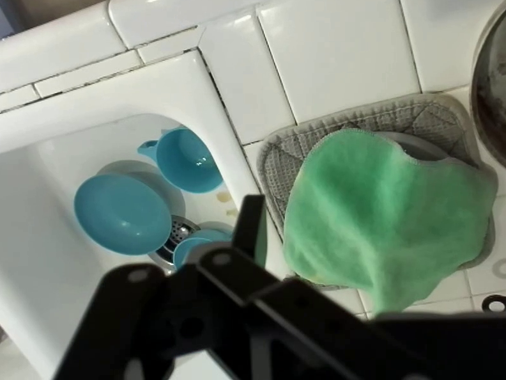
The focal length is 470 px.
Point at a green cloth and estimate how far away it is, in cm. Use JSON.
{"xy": [388, 214], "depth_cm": 37.3}
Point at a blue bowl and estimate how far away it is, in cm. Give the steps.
Position in the image: (121, 209)
Edges: (77, 190), (167, 238)
Apparent span = √((167 - 77)² + (238 - 190)²) = 102 px
True span ≈ 14.4 cm
Depth = focal length × true span / apparent span = 470 × 14.4 / 102 = 66.4 cm
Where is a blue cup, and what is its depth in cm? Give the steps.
Position in the image: (177, 151)
Edges: (160, 137), (214, 188)
Apparent span = √((214 - 160)² + (188 - 137)²) = 74 px
True span ≈ 9.5 cm
Depth = focal length × true span / apparent span = 470 × 9.5 / 74 = 60.3 cm
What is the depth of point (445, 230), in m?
0.39
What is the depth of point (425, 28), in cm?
36.5
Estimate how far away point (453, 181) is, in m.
0.38
